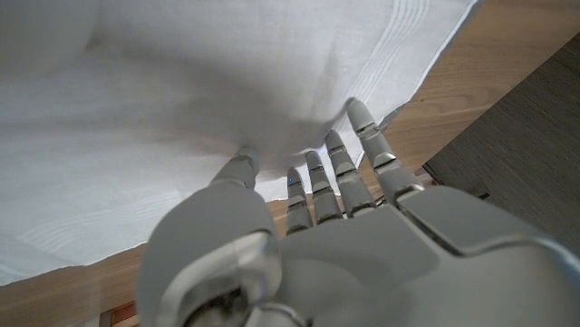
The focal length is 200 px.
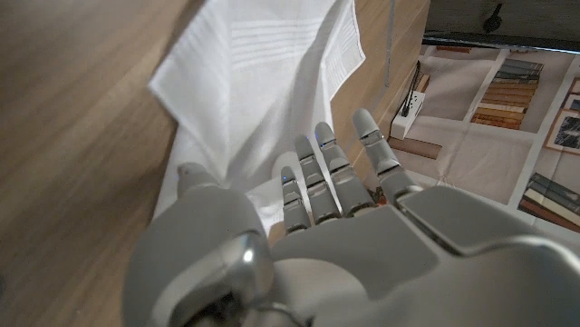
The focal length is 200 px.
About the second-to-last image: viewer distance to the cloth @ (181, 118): 4.3 inches.
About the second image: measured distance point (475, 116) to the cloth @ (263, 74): 28.7 inches.
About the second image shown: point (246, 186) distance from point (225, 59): 5.2 inches.
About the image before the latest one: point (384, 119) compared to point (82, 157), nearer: Point (82, 157).
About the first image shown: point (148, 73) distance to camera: 3.4 inches.
